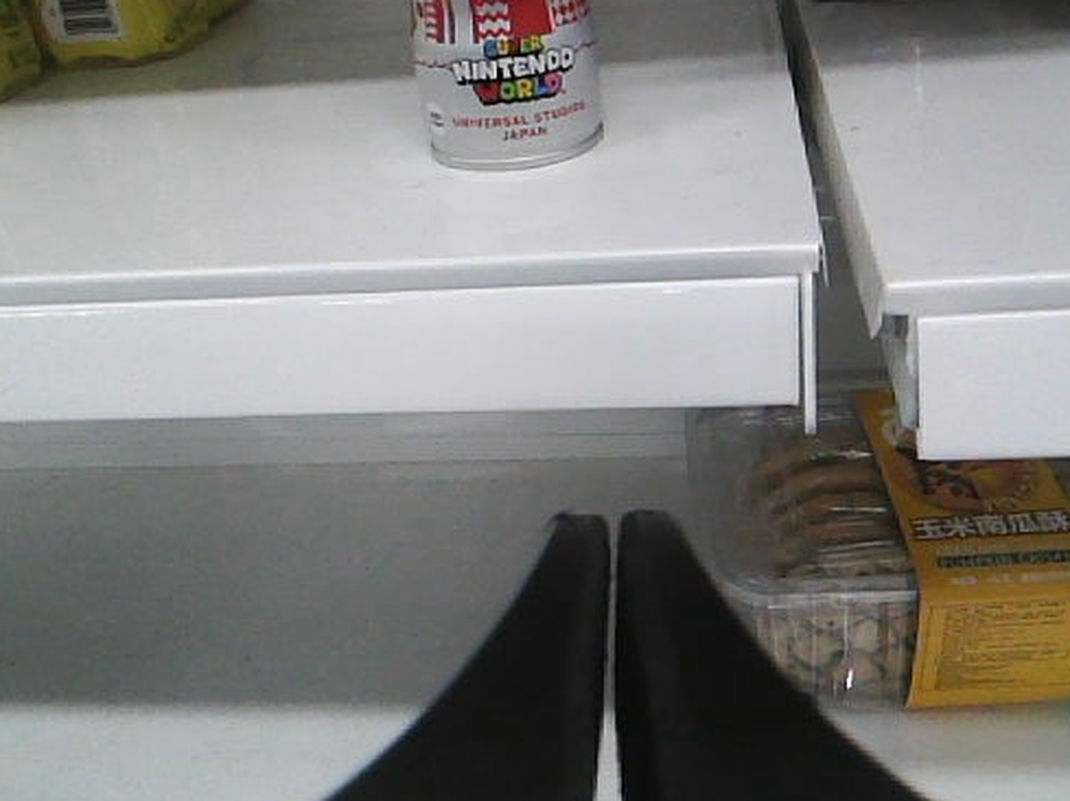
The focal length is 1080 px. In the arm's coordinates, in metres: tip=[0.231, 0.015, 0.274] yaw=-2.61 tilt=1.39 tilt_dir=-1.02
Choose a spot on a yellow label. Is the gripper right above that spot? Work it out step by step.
Yellow label: at (1012, 585)
Where the gripper would land: below the image
Gap right in the image ≈ 0.144 m
Gap up in the image ≈ 0.230 m
Image right, in the arm's axes = (cos(yaw), sin(yaw)) = (cos(-2.61), sin(-2.61)) = (-0.862, -0.507)
Image up, in the arm's axes = (-sin(yaw), cos(yaw)) = (0.507, -0.862)
Move = gap right × image right + gap up × image up = 0.144 × (-0.862, -0.507) + 0.230 × (0.507, -0.862) = (-0.008, -0.271) m
New position = tip + move = (0.231, 0.015) + (-0.008, -0.271) = (0.223, -0.256) m
Length of the move = √((-0.008)² + (-0.271)²) = 0.271 m
Lined up (within 0.02 m)? 0.271 ≥ 0.02, so no
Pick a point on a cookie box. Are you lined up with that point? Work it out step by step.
Cookie box: at (801, 548)
Where the gripper would land: below the image
Gap right in the image ≈ 0.066 m
Gap up in the image ≈ 0.265 m
Image right, in the arm's axes = (cos(yaw), sin(yaw)) = (cos(-2.61), sin(-2.61)) = (-0.862, -0.507)
Image up, in the arm's axes = (-sin(yaw), cos(yaw)) = (0.507, -0.862)
Move = gap right × image right + gap up × image up = 0.066 × (-0.862, -0.507) + 0.265 × (0.507, -0.862) = (0.077, -0.262) m
New position = tip + move = (0.231, 0.015) + (0.077, -0.262) = (0.308, -0.247) m
Length of the move = √(0.077² + (-0.262)²) = 0.273 m
Lined up (within 0.02 m)? 0.273 ≥ 0.02, so no
